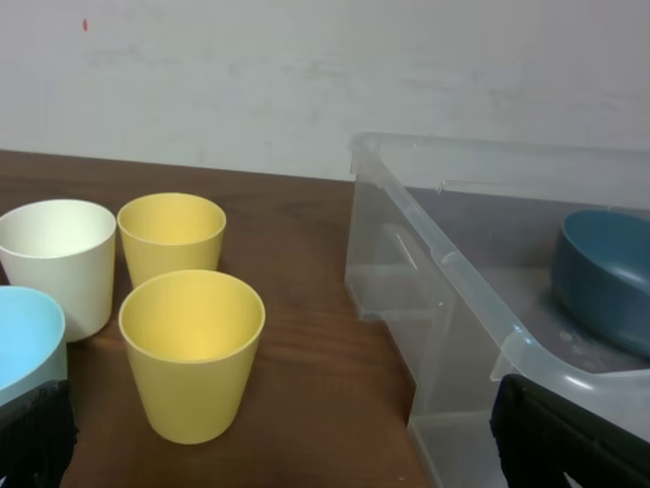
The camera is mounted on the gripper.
Q: After rotating this photo by 180 degrees, is the yellow cup at pixel <192, 313> to the left or right of the pale white cup at pixel <53, 235>?
A: left
Q: Suppose the pale white cup at pixel <53, 235> is centered in the frame; which way should the camera turn to center the yellow cup at pixel <192, 313> instead, left or right?
A: right
Q: Suppose the image is a map with north at the bottom. Is the yellow cup at pixel <192, 313> north of the pale white cup at pixel <53, 235>?
A: yes
